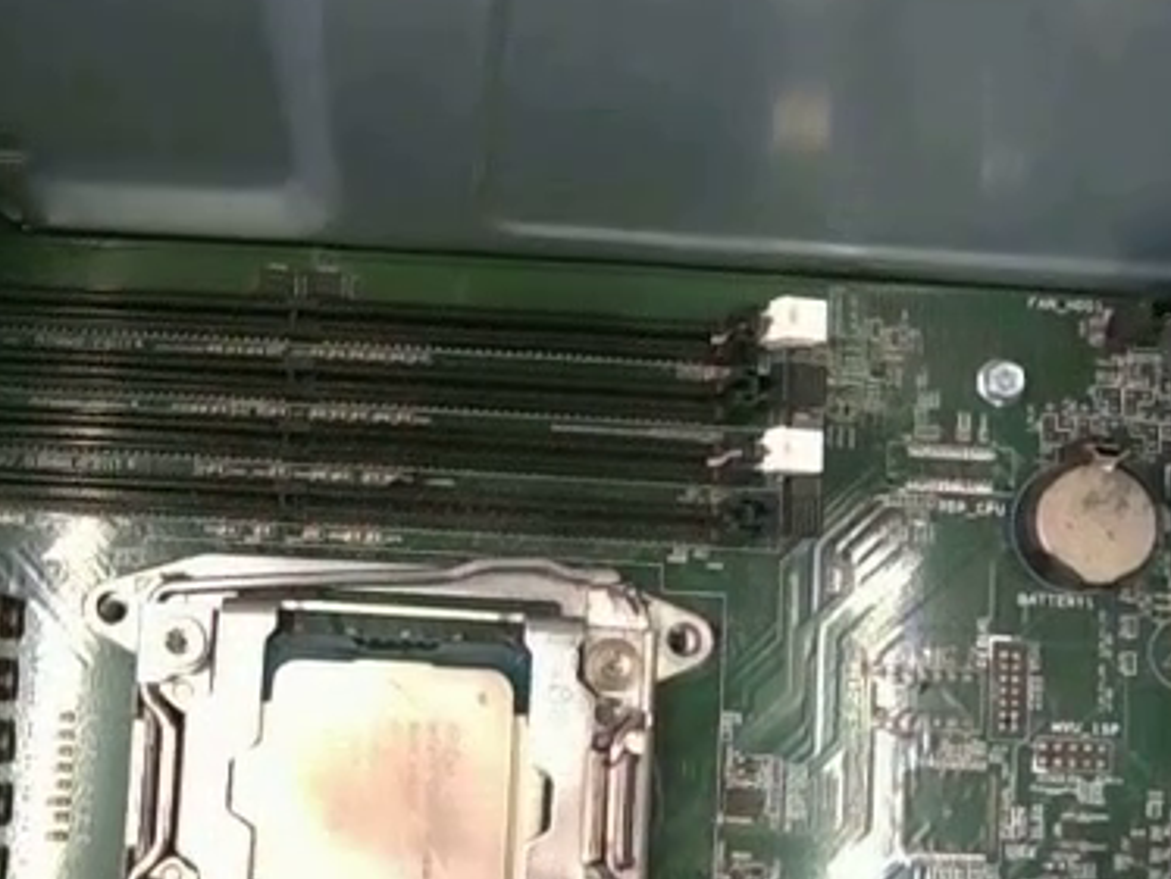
Would a ruler show the coin battery @ (x=1091, y=520) as wider than 0.01 metres?
Options: No | Yes
Yes

Between the cpu cover @ (x=176, y=761) and the coin battery @ (x=1091, y=520), what's the distance?
Options: 0.153 metres | 0.295 metres
0.153 metres

Checking: how far is the coin battery @ (x=1091, y=520) from my camera right now?
Options: 0.130 metres | 0.201 metres | 0.084 metres | 0.054 metres
0.201 metres

